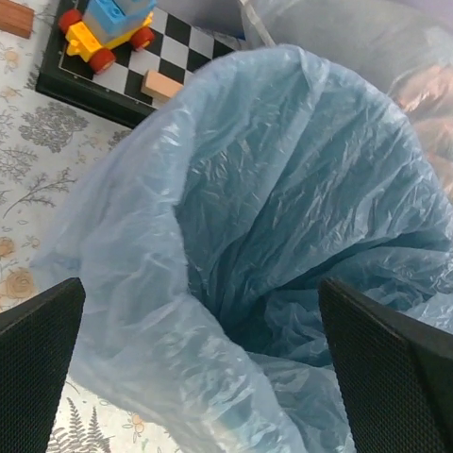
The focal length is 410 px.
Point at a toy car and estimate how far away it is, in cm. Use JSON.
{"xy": [113, 24], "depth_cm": 39.6}
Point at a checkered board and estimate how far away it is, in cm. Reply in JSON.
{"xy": [105, 93], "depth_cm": 44.3}
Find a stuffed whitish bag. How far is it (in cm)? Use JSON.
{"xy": [419, 60], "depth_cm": 42.8}
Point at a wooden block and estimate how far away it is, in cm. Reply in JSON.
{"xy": [16, 25], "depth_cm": 43.4}
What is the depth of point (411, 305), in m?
0.290
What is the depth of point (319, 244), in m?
0.331
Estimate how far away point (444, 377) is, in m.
0.072
